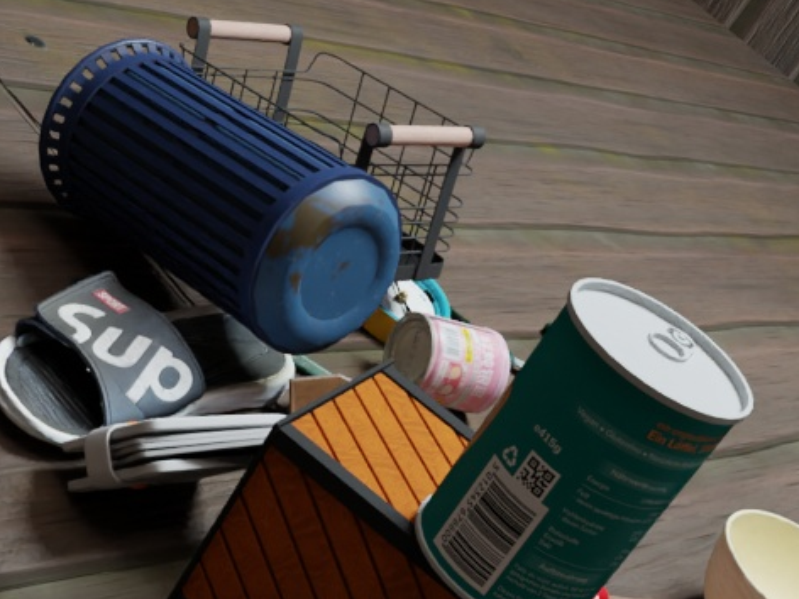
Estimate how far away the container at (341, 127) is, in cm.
120.9
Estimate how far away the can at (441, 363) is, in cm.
118.4
